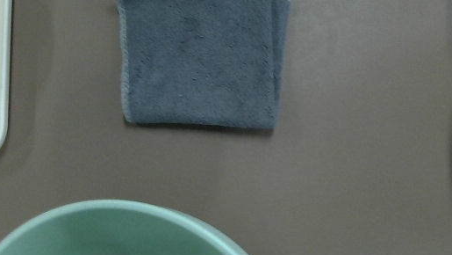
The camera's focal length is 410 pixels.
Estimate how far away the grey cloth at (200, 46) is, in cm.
32.6
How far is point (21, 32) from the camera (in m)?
0.334
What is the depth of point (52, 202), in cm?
33.2
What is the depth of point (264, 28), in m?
0.311
